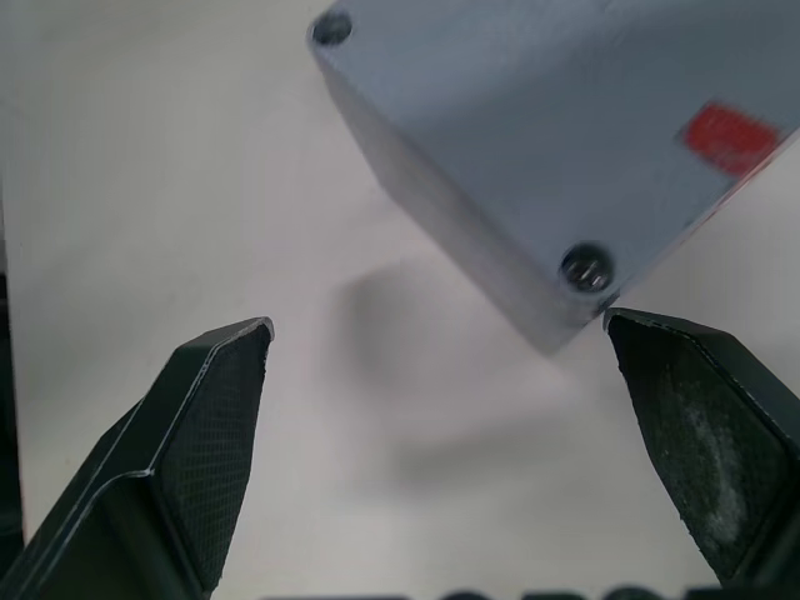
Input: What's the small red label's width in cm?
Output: 1.3 cm
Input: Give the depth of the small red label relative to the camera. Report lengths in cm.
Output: 7.9 cm
